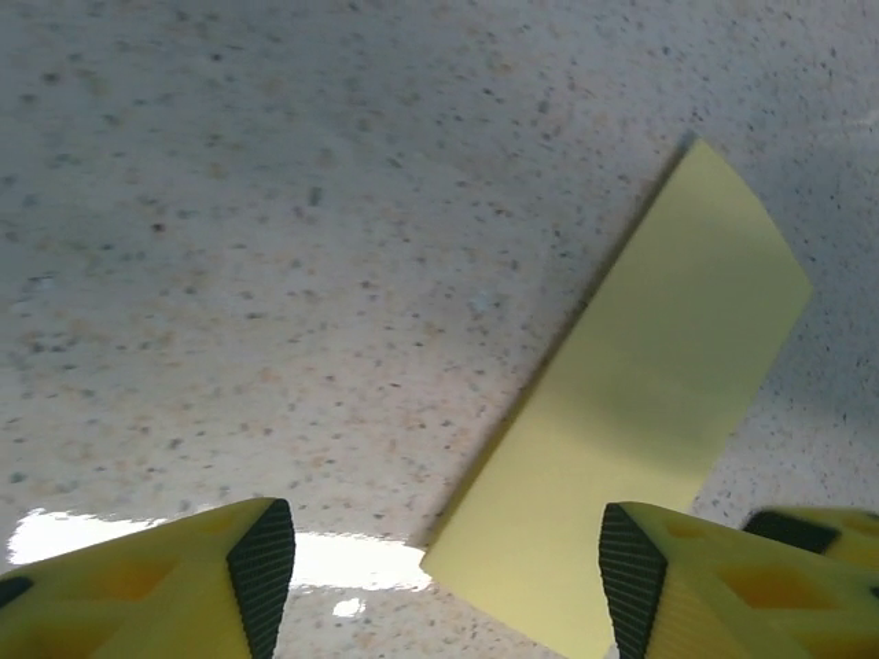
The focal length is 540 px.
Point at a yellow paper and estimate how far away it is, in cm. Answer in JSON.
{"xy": [626, 419], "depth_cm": 22.1}
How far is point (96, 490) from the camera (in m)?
0.137
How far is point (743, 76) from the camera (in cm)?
22.3
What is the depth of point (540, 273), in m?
0.190
